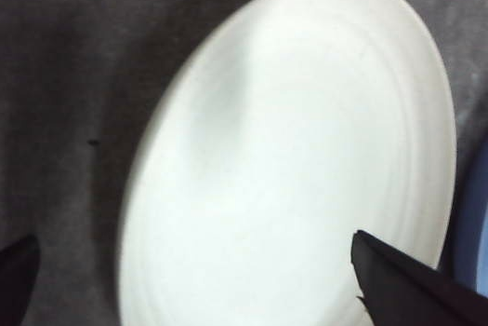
[request] By how much, and which way, is the white plate at 300,132 off to the side of the gripper?
[reply] Roughly 48 millimetres to the right.
[request] I need the approach-axis distance from the fingertips to the white plate at 300,132.
[reply] 83 millimetres or so.
[request] Hand frame: the white plate at 300,132's up/down offset from the tool axis?
[reply] It's 6 millimetres up.
